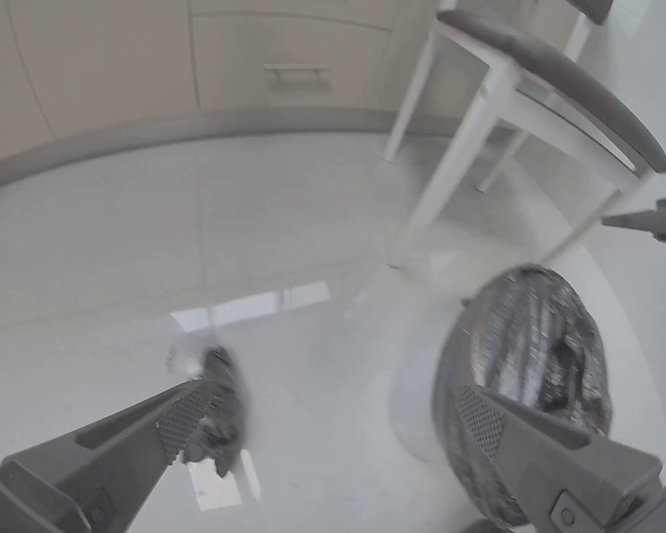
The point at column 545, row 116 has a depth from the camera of 24.1 centimeters.
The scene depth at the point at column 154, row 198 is 50.9 centimeters.
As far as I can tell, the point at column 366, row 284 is 51.1 centimeters from the camera.
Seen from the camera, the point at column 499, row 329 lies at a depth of 21.9 centimeters.
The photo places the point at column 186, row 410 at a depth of 7.6 centimeters.
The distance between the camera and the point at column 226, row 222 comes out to 51.8 centimeters.
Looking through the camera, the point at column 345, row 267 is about 52.2 centimeters away.
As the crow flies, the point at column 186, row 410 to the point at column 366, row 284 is 45.1 centimeters.
